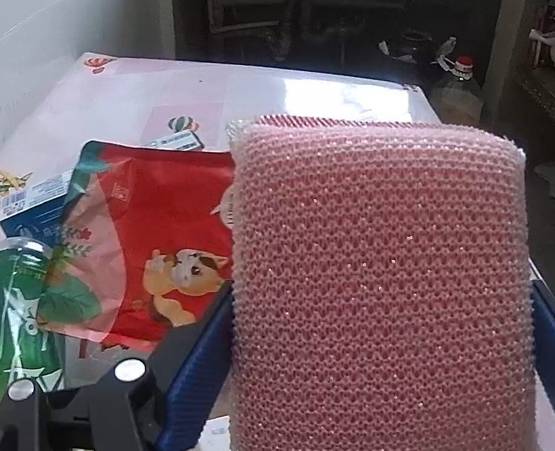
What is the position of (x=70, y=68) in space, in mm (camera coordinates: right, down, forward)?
(-359, -242, 599)

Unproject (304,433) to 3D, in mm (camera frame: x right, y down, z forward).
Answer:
(4, 45, 84)

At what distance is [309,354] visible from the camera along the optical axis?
0.09 metres

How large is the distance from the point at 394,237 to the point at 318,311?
0.02 meters

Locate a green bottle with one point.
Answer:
(13, 322)

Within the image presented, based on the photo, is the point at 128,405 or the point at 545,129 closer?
the point at 128,405

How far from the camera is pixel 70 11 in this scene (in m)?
0.58

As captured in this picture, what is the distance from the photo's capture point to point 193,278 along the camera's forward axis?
0.749 ft

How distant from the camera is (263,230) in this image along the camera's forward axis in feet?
0.31

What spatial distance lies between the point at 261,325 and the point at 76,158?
39.2 cm

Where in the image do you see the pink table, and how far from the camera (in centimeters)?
(304, 92), 49.2 centimeters

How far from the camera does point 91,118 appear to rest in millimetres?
467

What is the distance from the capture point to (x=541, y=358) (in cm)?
7.8

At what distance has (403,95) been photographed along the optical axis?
484 millimetres

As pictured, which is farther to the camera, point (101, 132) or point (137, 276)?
point (101, 132)

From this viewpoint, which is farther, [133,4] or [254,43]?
[254,43]

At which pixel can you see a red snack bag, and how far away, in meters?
(155, 241), 0.238 meters

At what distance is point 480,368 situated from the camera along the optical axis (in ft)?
0.26

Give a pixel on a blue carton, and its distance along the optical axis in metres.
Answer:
[33, 200], 0.293 metres

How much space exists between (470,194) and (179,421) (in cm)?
7.7

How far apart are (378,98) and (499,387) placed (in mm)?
451

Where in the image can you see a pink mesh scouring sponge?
(382, 302)
